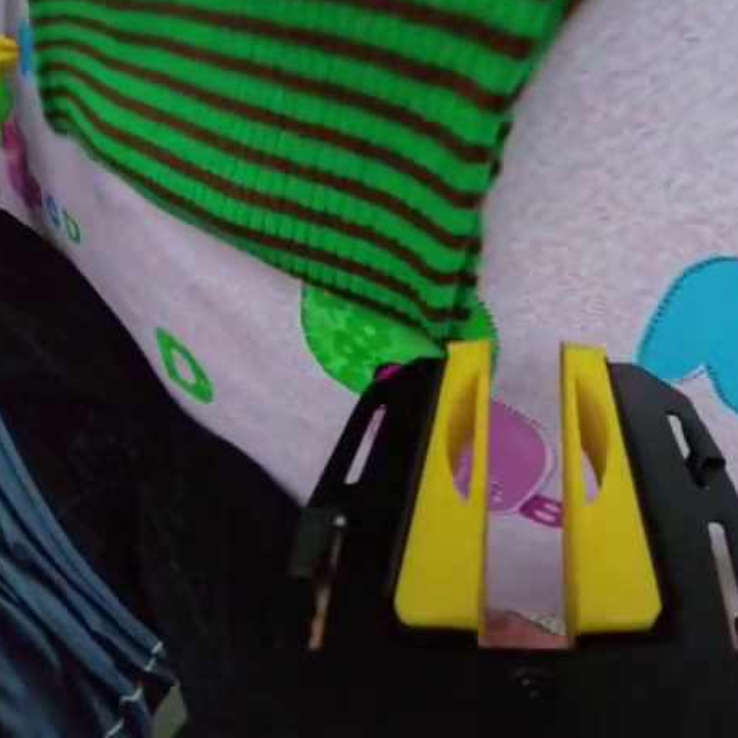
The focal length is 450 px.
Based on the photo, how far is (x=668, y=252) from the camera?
0.379 ft

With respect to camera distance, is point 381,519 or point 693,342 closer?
point 381,519

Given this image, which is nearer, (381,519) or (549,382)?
(381,519)

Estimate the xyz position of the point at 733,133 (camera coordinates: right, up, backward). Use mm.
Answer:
(94, 66, -83)

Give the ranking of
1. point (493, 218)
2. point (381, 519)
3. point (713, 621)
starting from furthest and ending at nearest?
point (493, 218) > point (381, 519) > point (713, 621)

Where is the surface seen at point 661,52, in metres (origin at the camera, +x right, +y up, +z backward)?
(0.071, 0.087, -0.084)

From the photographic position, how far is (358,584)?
68 millimetres

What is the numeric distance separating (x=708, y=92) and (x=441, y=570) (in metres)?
0.13

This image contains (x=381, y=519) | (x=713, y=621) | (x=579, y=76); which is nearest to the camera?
(x=713, y=621)

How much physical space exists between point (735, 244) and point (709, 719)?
128mm

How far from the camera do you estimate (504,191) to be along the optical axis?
13.8cm

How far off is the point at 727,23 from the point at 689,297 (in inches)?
3.43

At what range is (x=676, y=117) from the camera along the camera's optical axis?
0.09 metres

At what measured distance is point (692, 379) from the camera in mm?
134

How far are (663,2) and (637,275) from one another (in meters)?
0.09

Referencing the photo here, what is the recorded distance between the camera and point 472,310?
174mm

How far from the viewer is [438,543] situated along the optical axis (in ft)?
0.23

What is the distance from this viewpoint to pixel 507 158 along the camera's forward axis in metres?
0.13

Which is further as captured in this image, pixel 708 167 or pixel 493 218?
pixel 493 218

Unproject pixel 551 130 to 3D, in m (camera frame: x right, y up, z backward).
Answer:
(0.051, 0.073, -0.116)

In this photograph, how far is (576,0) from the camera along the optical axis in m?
0.09

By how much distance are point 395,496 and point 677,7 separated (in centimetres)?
13.7

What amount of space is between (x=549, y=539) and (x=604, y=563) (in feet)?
0.76
